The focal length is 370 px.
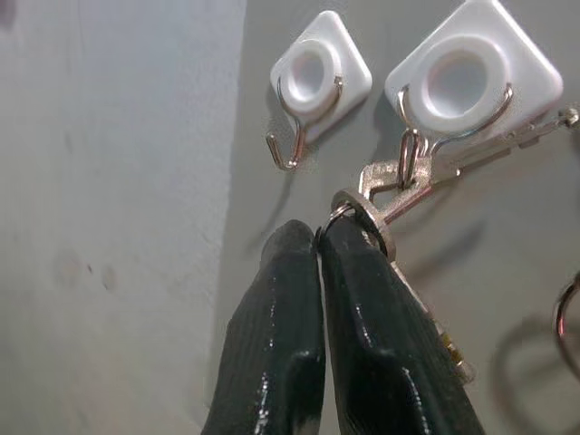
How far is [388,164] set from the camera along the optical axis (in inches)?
4.69

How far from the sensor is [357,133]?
5.73 inches

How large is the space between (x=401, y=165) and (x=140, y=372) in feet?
0.947

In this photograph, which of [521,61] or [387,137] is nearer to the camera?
[521,61]

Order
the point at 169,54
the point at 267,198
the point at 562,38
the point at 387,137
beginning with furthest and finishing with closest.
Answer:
the point at 169,54 > the point at 267,198 > the point at 387,137 > the point at 562,38

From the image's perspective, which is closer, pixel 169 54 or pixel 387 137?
pixel 387 137

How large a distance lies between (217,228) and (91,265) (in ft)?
0.695

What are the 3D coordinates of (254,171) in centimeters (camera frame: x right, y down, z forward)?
(-1.8, -2.2, 19.0)

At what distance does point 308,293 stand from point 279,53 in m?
0.136

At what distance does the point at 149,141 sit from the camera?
0.260m

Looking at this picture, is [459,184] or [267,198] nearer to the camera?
[459,184]

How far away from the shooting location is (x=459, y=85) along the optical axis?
113 millimetres

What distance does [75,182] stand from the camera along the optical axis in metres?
0.365

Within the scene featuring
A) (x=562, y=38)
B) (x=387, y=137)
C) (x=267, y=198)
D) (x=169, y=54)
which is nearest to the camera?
(x=562, y=38)

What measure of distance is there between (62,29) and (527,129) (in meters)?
0.406

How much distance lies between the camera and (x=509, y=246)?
11.2cm

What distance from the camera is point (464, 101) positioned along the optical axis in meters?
0.112

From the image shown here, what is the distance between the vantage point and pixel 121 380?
1.092 feet

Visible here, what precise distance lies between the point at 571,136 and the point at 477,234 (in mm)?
37

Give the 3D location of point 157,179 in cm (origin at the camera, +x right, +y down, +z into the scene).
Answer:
(-9.2, -2.5, 25.7)

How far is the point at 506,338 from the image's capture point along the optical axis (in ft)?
0.379

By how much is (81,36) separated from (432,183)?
34.3 centimetres

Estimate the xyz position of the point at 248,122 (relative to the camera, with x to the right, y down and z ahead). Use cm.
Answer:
(-2.1, -4.7, 18.9)
